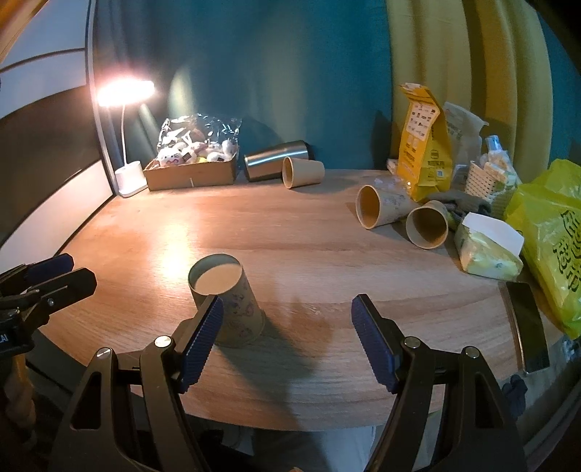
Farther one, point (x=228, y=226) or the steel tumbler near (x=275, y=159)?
The steel tumbler near (x=275, y=159).
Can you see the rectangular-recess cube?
No.
